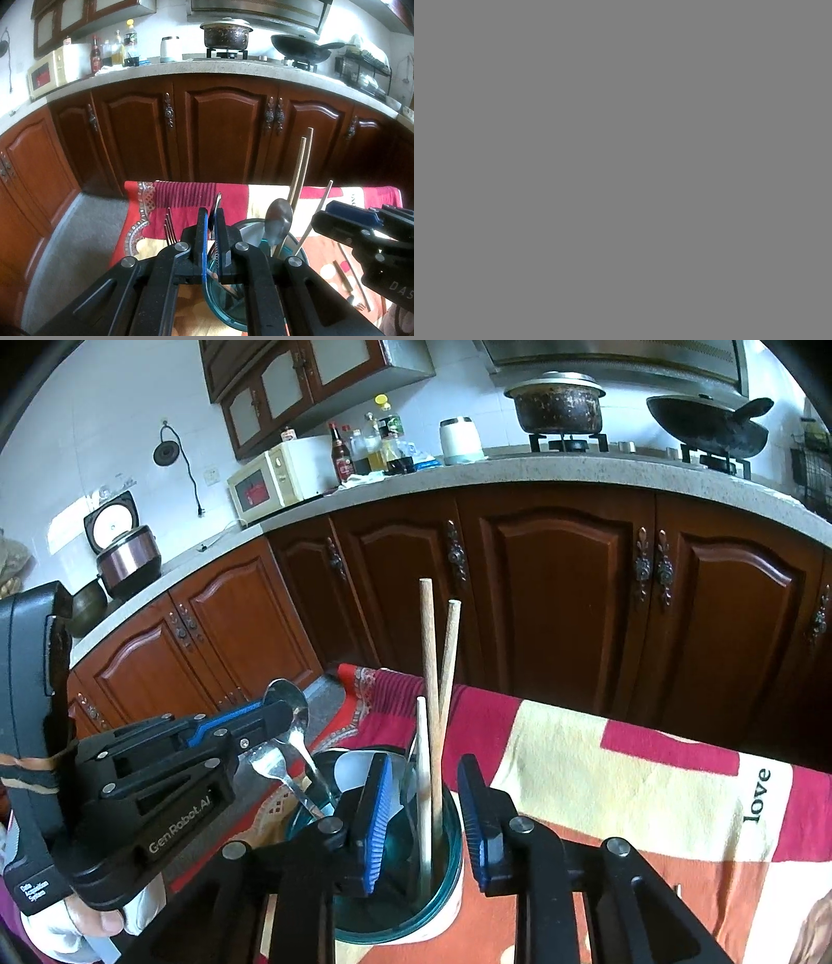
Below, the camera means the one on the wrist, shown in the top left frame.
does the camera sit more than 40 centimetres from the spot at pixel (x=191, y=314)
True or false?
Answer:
false
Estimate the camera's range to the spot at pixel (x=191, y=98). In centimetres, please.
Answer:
around 61.7 centimetres
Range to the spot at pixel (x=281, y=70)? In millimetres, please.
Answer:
around 496 millimetres
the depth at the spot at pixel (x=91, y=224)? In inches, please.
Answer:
around 34.5 inches
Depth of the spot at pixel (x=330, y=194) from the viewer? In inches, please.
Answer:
around 13.0 inches
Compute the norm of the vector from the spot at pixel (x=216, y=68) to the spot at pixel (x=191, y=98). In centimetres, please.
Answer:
around 15.1 centimetres
